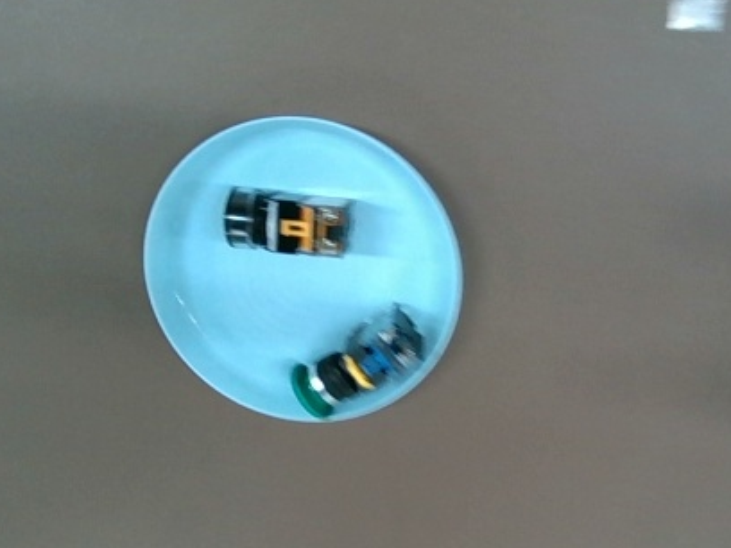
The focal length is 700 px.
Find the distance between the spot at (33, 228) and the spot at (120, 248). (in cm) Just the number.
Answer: 5.4
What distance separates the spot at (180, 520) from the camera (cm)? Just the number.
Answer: 49.3
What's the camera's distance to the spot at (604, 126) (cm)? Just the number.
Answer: 38.5
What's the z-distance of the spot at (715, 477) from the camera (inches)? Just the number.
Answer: 17.0
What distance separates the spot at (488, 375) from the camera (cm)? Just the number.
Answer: 43.5
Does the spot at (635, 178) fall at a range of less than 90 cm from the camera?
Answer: yes
